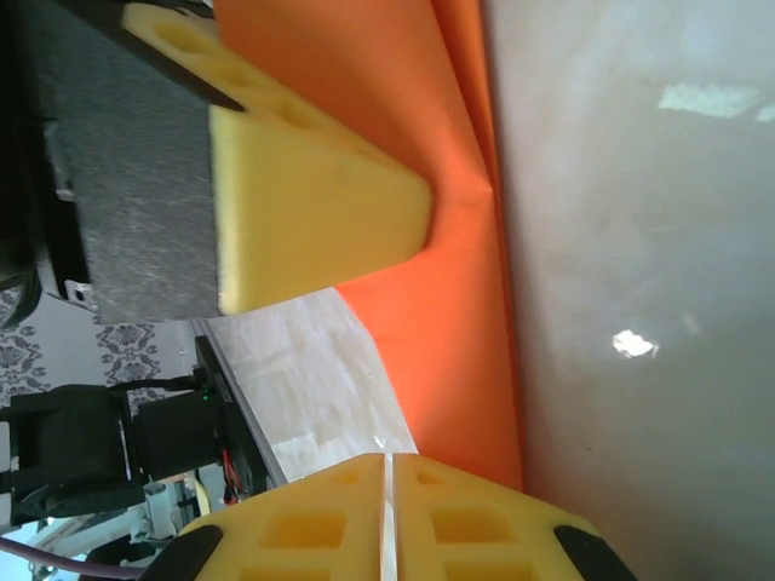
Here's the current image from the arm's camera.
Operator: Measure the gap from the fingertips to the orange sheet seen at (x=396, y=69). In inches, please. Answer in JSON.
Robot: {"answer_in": 2.9}
